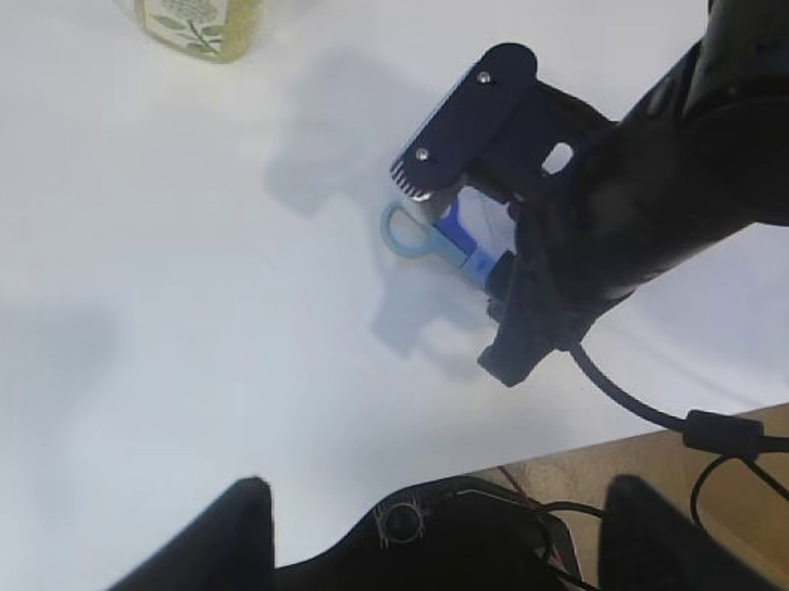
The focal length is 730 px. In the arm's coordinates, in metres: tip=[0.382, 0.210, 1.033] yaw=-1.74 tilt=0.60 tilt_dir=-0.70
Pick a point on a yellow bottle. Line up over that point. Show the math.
Yellow bottle: pixel (214, 30)
Where the gripper would land: (260, 463)
Error right in the image: about -0.033 m
Error up in the image: about 0.213 m
Image right, in the arm's axes = (cos(yaw), sin(yaw)) = (cos(-1.74), sin(-1.74)) = (-0.168, -0.986)
Image up, in the arm's axes = (-sin(yaw), cos(yaw)) = (0.986, -0.168)
Move = error right * image right + error up * image up = -0.033 * (-0.168, -0.986) + 0.213 * (0.986, -0.168) = (0.216, -0.003) m
Target = tip + move = (0.382, 0.210) + (0.216, -0.003) = (0.598, 0.207) m
Length of the move = sqrt(0.216^2 + (-0.003)^2) = 0.216 m
Lined up to begin with (within 0.02 m)? 0.216 >= 0.02, so no
